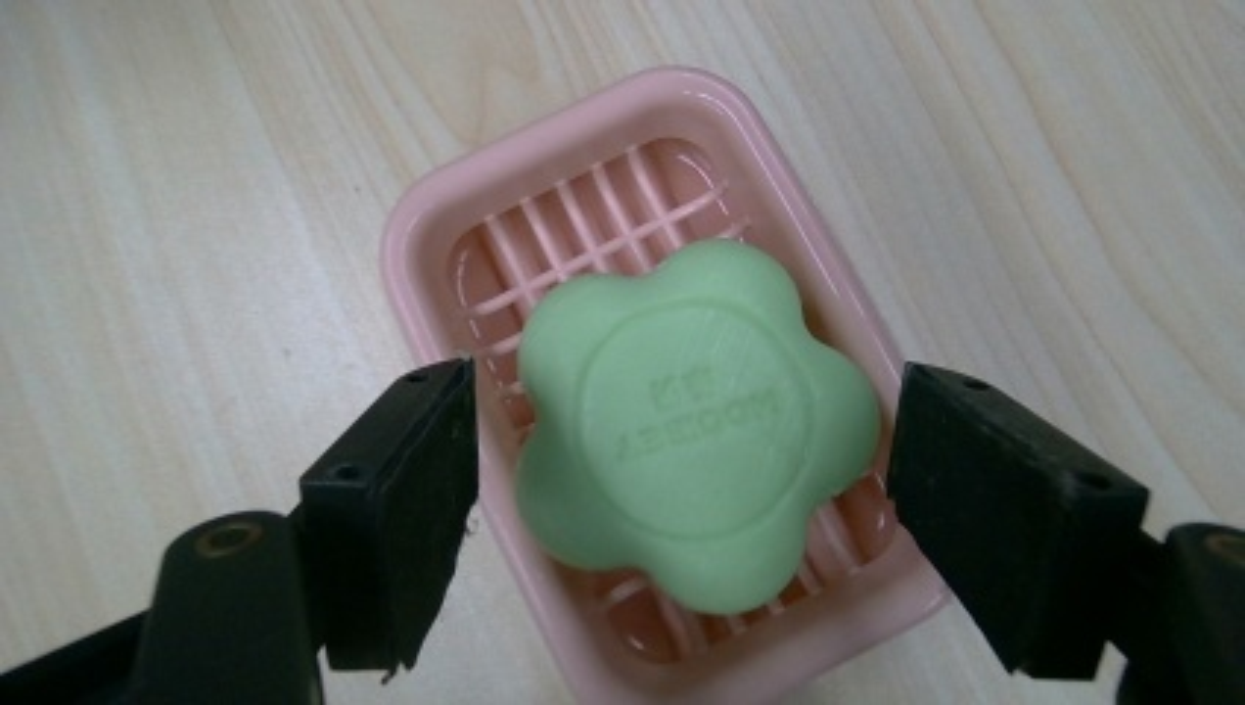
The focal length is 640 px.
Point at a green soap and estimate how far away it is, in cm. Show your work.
Position in the image: (706, 433)
Endpoints: (578, 566), (782, 271)
Apparent size = √((782 - 578)² + (566 - 271)²) = 359 px
True size ≈ 6.1 cm
Depth = focal length × true size / apparent size = 640 × 6.1 / 359 = 10.9 cm
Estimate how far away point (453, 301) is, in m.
0.14
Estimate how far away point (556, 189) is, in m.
0.14
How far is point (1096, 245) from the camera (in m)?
0.16
